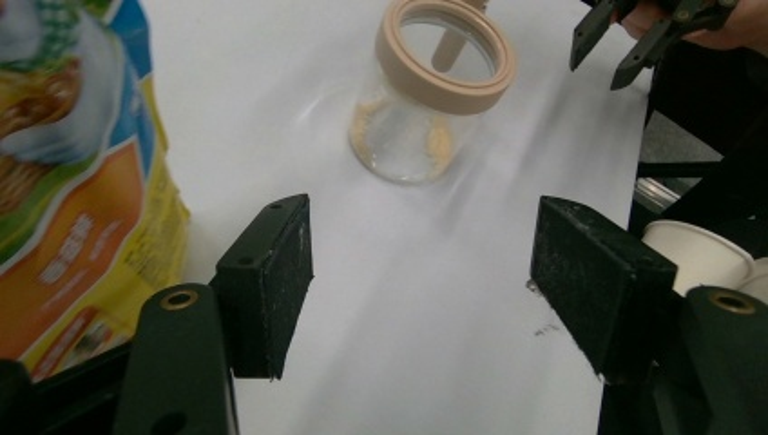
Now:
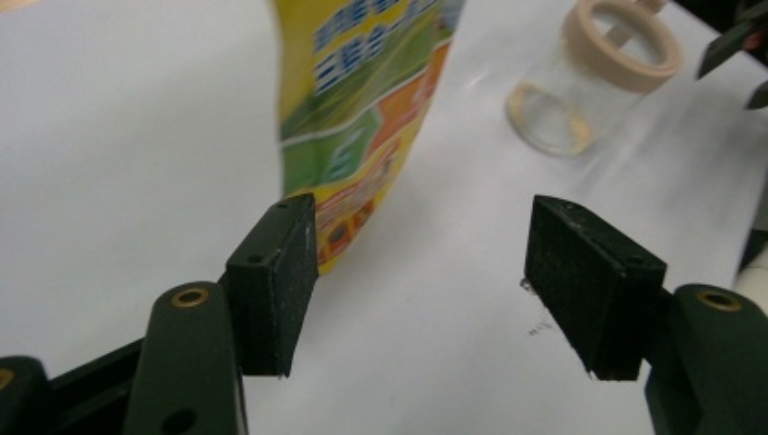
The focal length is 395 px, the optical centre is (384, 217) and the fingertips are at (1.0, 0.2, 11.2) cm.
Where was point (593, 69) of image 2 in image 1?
[416, 98]
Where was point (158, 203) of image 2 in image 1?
out of view
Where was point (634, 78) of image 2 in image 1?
[465, 100]
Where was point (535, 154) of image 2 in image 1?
[388, 188]
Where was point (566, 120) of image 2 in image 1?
[423, 137]
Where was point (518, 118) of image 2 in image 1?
[363, 149]
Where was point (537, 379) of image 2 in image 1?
out of view
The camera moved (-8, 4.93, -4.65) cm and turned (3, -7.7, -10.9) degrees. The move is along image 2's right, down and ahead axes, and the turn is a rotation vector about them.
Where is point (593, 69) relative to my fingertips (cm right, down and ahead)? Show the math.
Same point in image 1: (416, 98)
Lens distortion: small
Corrected for the turn = (416, 98) rotated by (-3, 7.7, 10.9) degrees = (490, 131)
Shift in x = 490 - 593 = -103 px
Pixels from centre = 490 - 384 = 106 px
Depth = (focal length * move right - pixels from centre * move ahead) / shift = (395 * (-8) - 106 * (-4.65)) / (-103) = (-3160 - (-492.9)) / (-103) = -2667.1 / (-103) = 25.9 cm
Right of the camera ~ 13.9 cm
Down from the camera ~ -9.8 cm
Offset = (right, down, depth) - fingertips = (13.9, -9.8, 25.9) - (1.0, 0.2, 11.2) = (12.9, -10.0, 14.7) cm
Between the fingers? no
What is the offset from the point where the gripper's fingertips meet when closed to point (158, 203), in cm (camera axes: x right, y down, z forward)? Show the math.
Same point in image 1: out of view, so can't triangulate
Depth by eye ~ 22.4 cm
Right of the camera = (x - centre x) * depth / focal length = (158 - 384) * 22.4 / 395 = -12.8 cm
Down from the camera = (y - centre y) * depth / focal length = (203 - 217) * 22.4 / 395 = -0.8 cm
Offset = (right, down, depth) - fingertips = (-12.8, -0.8, 22.4) - (1.0, 0.2, 11.2) = (-13.8, -1.0, 11.2) cm
Between the fingers? no
